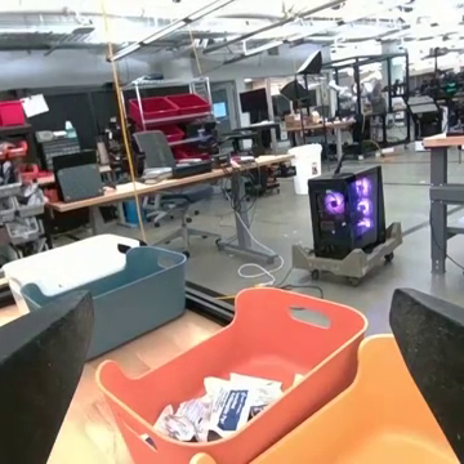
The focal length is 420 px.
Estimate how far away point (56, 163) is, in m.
2.132
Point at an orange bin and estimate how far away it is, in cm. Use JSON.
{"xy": [273, 347], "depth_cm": 44.0}
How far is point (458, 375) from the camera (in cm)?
8.2
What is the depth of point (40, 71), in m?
4.611
